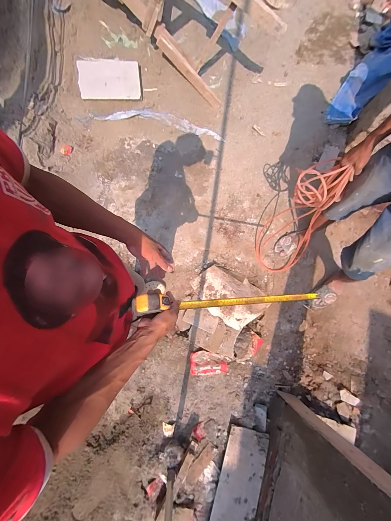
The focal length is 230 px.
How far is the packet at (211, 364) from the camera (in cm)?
136.6
